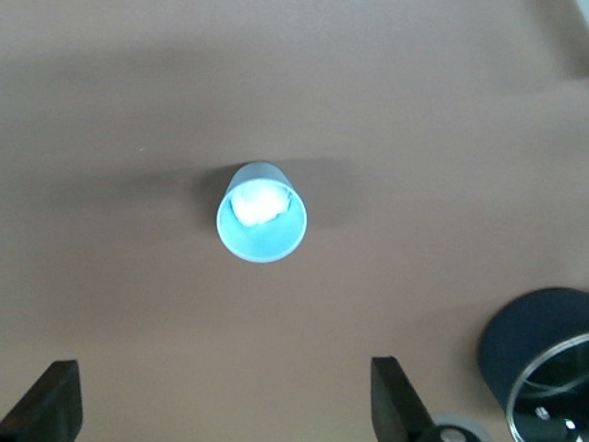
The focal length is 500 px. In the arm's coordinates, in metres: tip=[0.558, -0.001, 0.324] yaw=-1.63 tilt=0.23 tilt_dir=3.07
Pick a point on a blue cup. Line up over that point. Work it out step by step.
Blue cup: pixel (270, 240)
Going straight down, the gripper lands at: (245, 130)
Offset right in the picture ≈ 0.022 m
Offset up in the picture ≈ -0.094 m
Picture right, in the arm's axes = (cos(yaw), sin(yaw)) = (cos(-1.63), sin(-1.63)) = (-0.059, -0.998)
Picture up, in the arm's axes = (-sin(yaw), cos(yaw)) = (0.998, -0.059)
Move = offset right · picture right + offset up · picture up = 0.022 · (-0.059, -0.998) + (-0.094) · (0.998, -0.059) = (-0.095, -0.016) m
Goal = tip + move = (0.558, -0.001) + (-0.095, -0.016) = (0.463, -0.017) m
Length of the move = √((-0.095)² + (-0.016)²) = 0.096 m
Lined up before moving (within 0.02 m)? 0.096 ≥ 0.02, so no
